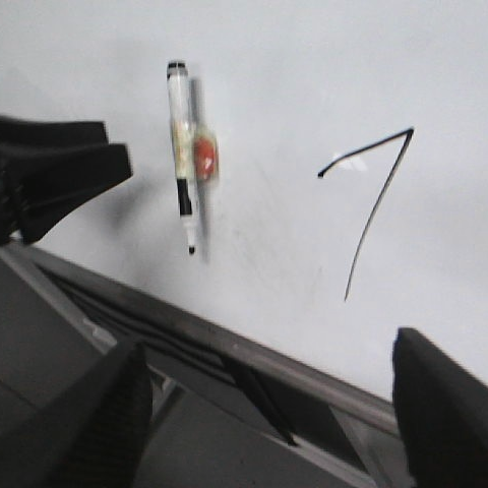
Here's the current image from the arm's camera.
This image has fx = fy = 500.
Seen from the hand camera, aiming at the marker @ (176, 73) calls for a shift up.
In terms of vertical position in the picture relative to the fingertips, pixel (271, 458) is further down.
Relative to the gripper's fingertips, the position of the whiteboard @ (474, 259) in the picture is higher.
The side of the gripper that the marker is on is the left.
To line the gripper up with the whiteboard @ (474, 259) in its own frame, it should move 4.3 in right and 1.4 in down.
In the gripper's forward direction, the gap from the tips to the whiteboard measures 5.6 in.
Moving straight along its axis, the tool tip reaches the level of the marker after 10.8 in.
